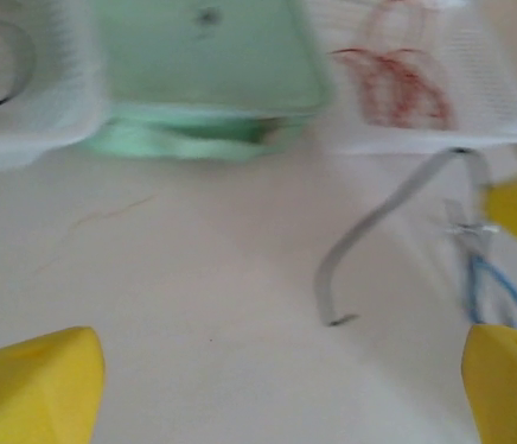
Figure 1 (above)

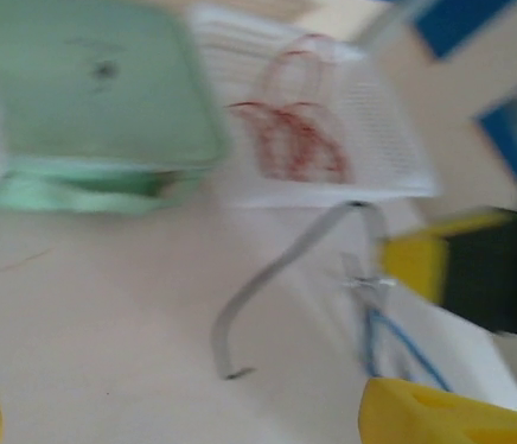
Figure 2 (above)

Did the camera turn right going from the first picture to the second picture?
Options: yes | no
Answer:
yes
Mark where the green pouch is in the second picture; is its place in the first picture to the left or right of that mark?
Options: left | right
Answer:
right
